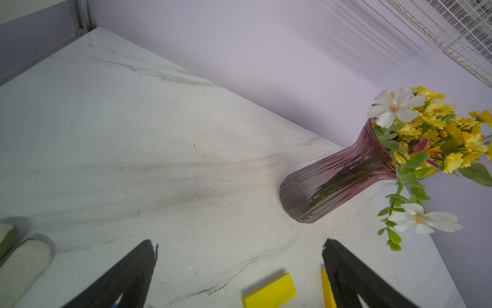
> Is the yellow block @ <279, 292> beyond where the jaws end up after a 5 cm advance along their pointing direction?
Yes
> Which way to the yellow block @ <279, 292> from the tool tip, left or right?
It's right for the yellow block @ <279, 292>.
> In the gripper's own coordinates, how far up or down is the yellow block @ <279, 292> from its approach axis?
Shift 22.9 cm down.
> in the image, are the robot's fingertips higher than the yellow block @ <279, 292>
Yes.
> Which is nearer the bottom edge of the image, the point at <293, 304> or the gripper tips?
The point at <293, 304> is closer to the bottom edge than the gripper tips.
